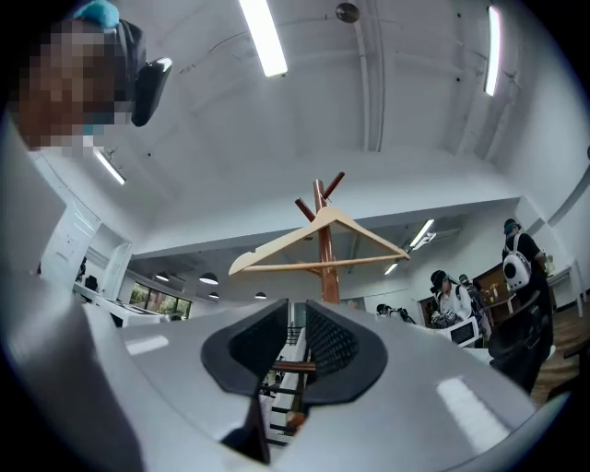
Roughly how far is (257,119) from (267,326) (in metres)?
2.31

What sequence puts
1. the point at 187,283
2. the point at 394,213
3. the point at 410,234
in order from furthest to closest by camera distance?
1. the point at 187,283
2. the point at 410,234
3. the point at 394,213

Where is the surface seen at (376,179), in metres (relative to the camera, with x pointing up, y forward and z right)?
(0.651, 1.468, 0.947)

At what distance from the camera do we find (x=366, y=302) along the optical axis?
16.488ft

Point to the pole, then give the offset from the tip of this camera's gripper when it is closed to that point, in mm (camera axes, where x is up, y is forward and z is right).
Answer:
(327, 281), offset (-37, 143, 64)

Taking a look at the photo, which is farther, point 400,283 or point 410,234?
point 400,283

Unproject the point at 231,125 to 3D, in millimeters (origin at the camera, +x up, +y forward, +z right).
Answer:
(1582, 1618, -960)

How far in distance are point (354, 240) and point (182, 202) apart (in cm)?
436.4

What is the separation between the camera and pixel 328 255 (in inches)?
11.01

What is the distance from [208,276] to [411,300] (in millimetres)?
7343

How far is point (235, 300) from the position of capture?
18.442ft

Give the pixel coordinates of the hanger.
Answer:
(318, 242)

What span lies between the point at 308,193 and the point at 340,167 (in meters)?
0.63

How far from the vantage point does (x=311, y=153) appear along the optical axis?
2040 millimetres

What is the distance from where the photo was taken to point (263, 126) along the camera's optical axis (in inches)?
66.07

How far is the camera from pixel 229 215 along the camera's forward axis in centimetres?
170.2

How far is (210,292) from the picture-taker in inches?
224.75

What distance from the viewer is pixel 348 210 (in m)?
1.31

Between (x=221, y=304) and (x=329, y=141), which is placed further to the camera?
(x=221, y=304)
